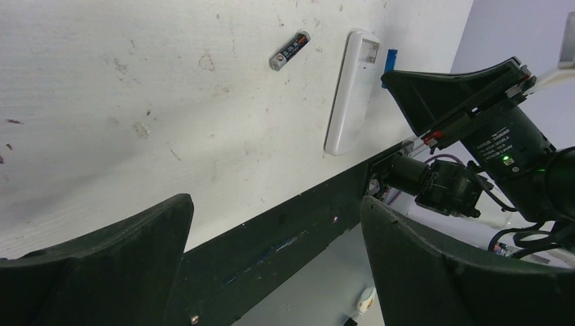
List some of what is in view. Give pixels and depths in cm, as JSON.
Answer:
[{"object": "dark battery", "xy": [289, 51], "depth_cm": 22.9}]

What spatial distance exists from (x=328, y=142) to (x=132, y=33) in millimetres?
233

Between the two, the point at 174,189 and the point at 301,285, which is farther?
the point at 301,285

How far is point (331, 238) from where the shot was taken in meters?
0.460

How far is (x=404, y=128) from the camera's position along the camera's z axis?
0.539 m

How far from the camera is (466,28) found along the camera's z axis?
0.658m

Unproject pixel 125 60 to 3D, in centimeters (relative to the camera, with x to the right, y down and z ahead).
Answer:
(-8.4, -5.5, 15.2)

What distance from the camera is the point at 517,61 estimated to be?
0.266 metres

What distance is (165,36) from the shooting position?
0.162 meters

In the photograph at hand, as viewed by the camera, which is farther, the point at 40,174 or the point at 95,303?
the point at 40,174

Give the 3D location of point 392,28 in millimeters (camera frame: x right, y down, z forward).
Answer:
(134, -172, 365)

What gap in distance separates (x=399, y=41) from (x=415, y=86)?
125 millimetres

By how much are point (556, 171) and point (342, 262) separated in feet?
1.259

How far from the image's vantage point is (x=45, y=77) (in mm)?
130

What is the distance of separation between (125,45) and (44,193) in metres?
0.085

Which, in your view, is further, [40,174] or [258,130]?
[258,130]

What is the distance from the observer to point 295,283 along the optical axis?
42.5cm

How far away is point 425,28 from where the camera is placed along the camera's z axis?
1.459 ft
